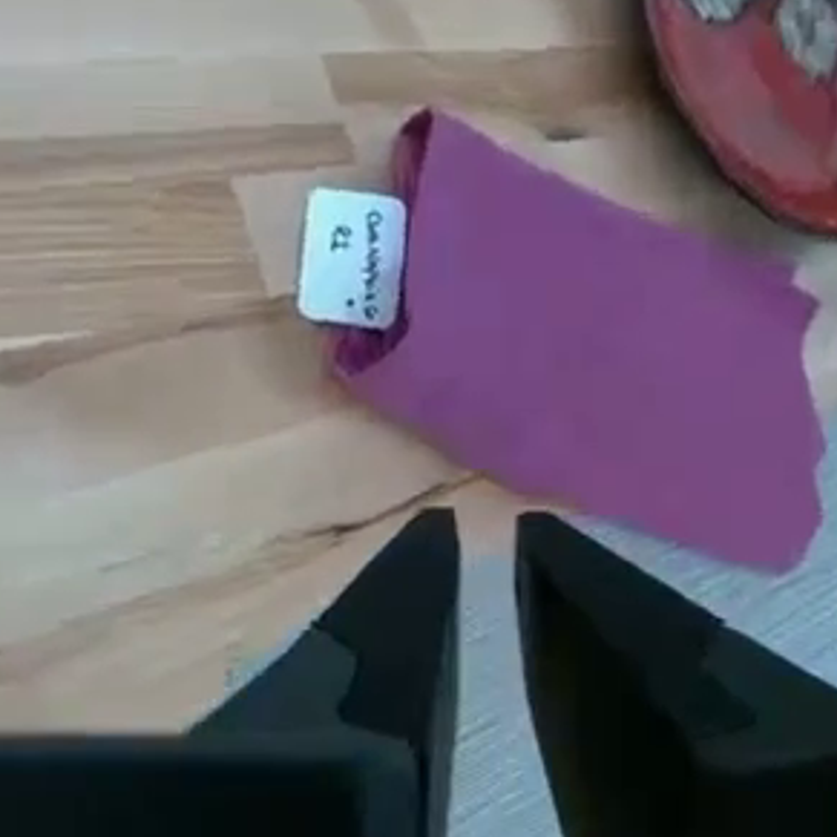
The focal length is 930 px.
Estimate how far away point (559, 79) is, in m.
0.417
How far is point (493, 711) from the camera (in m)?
0.327
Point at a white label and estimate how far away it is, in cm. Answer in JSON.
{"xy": [355, 245], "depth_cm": 33.8}
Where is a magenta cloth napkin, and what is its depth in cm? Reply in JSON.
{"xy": [591, 349], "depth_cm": 38.9}
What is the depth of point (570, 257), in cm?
39.6
